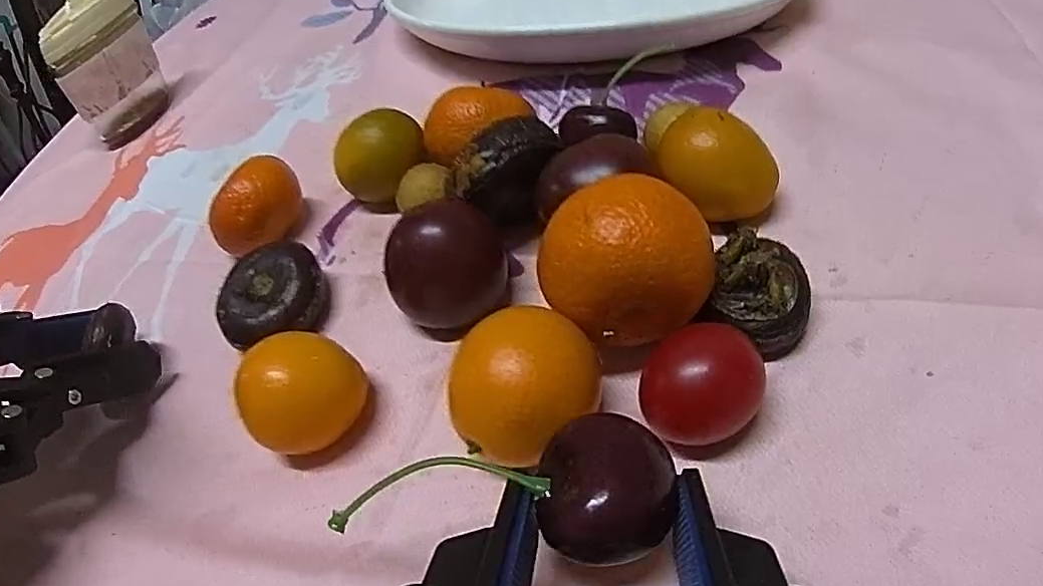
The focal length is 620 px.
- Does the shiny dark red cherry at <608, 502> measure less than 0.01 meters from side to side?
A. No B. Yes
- A. No
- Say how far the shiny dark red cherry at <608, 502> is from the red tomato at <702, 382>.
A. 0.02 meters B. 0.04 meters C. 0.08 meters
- B. 0.04 meters
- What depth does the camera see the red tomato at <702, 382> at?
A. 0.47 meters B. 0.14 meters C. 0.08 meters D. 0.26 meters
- B. 0.14 meters
